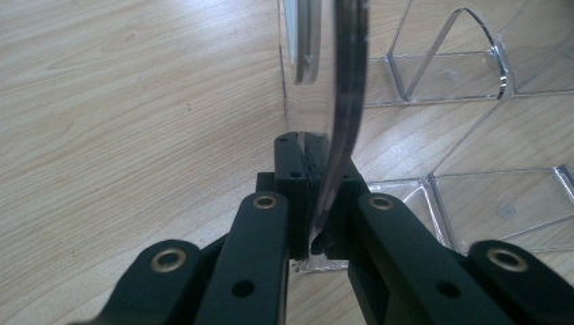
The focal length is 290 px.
real distance the point at <504, 195> to the point at <287, 171>	149mm
depth reading for the point at <557, 210>	165mm
depth to the point at <543, 169>	177mm
the point at <259, 165> z distance from camera	179mm
distance between the point at <259, 165> and the point at <543, 169>	172mm
depth reading for the point at <287, 171>	91mm
